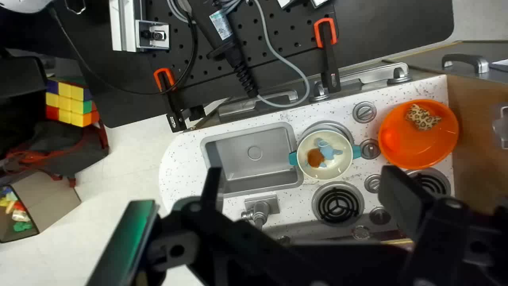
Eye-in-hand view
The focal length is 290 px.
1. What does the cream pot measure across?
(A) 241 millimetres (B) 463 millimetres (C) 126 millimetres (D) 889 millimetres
(C) 126 millimetres
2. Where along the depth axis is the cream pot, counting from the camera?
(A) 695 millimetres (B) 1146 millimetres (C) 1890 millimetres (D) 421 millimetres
(A) 695 millimetres
